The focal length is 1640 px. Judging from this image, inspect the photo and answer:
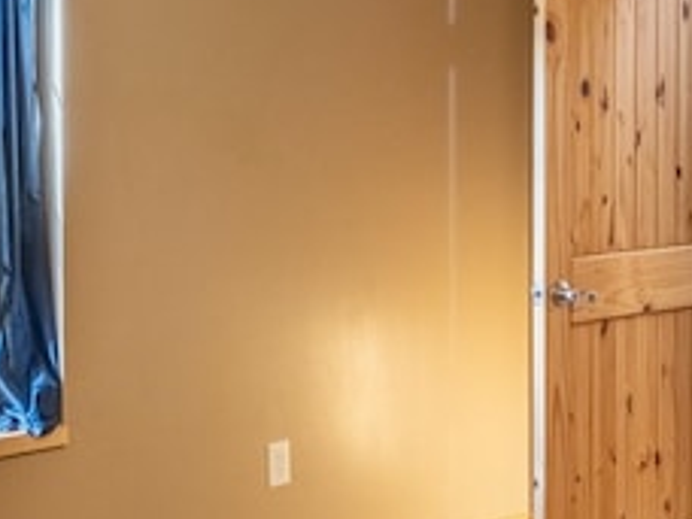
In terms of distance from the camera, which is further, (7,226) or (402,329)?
(402,329)

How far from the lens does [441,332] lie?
192 inches

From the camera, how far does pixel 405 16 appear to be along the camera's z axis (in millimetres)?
4688

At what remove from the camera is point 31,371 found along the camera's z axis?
383cm

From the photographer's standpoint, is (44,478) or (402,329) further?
(402,329)

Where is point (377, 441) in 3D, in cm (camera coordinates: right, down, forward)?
(9, 52, 471)

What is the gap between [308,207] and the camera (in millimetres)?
4441

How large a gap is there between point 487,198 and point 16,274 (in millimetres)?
1697

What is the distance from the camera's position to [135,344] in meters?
4.04

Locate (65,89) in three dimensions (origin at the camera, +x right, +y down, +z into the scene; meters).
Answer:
(-0.67, -0.40, 3.85)

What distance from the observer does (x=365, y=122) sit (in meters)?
4.59

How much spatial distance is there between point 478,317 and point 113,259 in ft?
4.60

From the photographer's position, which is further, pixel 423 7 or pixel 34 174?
pixel 423 7

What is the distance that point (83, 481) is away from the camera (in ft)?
13.0

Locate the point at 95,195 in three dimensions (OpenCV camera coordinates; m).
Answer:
(-0.60, -0.15, 3.92)

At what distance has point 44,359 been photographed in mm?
3842

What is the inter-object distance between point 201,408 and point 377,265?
74 centimetres

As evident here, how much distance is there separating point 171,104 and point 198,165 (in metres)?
0.18

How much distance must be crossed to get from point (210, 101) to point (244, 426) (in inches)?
34.0

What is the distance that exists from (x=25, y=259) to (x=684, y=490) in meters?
1.94

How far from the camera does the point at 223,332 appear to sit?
425 cm
